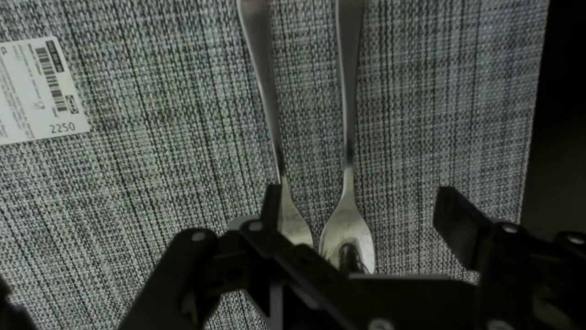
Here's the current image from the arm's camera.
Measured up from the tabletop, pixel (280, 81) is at 0.0 centimeters.
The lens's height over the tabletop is 17.2 centimeters.
